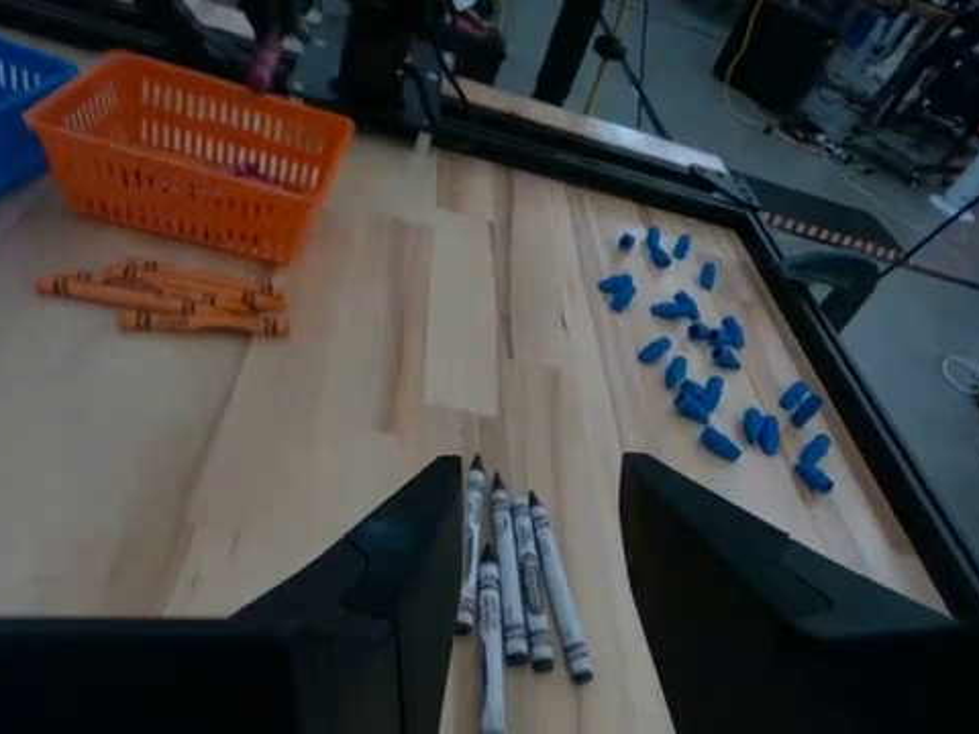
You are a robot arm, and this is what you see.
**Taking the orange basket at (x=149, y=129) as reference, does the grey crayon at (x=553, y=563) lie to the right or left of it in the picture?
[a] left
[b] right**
b

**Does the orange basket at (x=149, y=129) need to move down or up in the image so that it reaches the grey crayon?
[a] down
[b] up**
a

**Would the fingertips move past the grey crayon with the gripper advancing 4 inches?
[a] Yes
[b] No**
b

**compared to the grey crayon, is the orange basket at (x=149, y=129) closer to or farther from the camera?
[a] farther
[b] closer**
a

